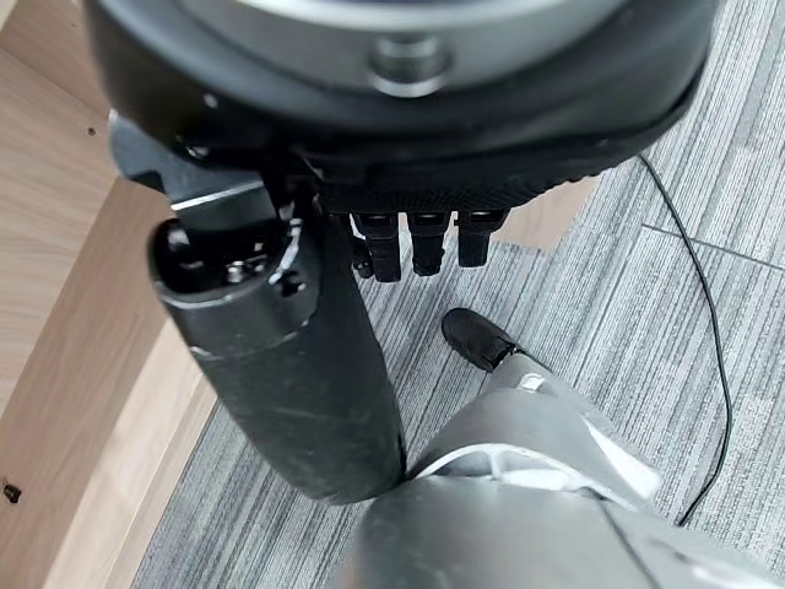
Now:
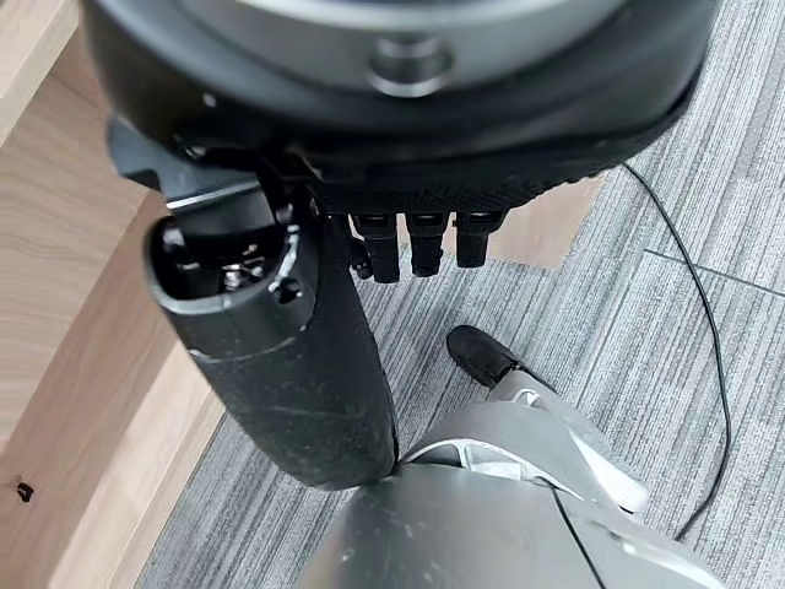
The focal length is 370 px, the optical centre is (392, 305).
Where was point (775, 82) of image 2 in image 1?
[776, 45]
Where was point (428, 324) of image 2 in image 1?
[422, 308]
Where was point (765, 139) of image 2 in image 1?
[765, 105]
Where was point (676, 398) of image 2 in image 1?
[672, 375]
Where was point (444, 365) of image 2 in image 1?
[439, 349]
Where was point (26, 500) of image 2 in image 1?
[14, 501]
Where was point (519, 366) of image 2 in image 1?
[516, 348]
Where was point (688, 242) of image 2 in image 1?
[686, 215]
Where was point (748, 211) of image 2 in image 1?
[747, 182]
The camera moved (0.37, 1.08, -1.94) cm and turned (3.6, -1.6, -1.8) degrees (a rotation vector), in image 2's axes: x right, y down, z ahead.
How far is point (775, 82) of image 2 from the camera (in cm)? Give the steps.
Match in image 1: (776, 45)
Lens distortion: too large to triangulate
Depth by eye ~ 53.3 cm
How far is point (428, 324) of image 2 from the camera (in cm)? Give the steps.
Match in image 1: (422, 308)
Lens distortion: small
Without the rotation = (422, 308) rotated by (-3.6, 1.6, 1.8) degrees = (432, 332)
Disparity in y = 332 - 324 = 8 px, too small to triangulate
Depth by eye ~ 58.0 cm
